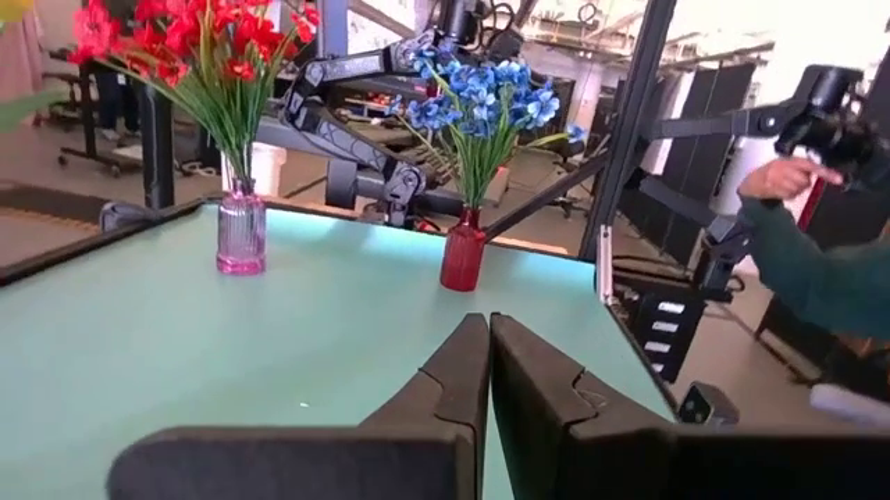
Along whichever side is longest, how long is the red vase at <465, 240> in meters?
0.125

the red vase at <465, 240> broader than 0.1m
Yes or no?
no

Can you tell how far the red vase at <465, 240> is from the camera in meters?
0.662

